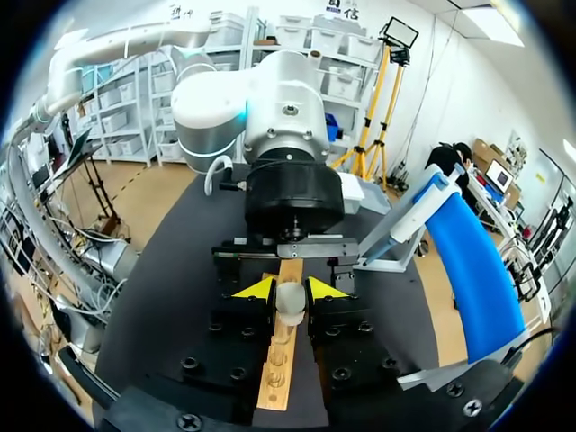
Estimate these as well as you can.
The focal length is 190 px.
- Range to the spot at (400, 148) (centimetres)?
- The spot at (400, 148) is at a depth of 213.3 centimetres.
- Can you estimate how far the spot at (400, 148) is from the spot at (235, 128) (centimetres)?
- In the real scene, the spot at (235, 128) and the spot at (400, 148) are separated by 253.1 centimetres, point to point.
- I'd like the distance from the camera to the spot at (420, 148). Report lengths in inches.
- The camera sees the spot at (420, 148) at a depth of 82.6 inches.
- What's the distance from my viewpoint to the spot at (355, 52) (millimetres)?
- In camera coordinates, the spot at (355, 52) has a depth of 1140 millimetres.
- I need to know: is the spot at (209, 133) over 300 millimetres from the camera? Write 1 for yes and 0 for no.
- 0
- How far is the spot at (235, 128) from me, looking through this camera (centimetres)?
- The camera sees the spot at (235, 128) at a depth of 23.4 centimetres.
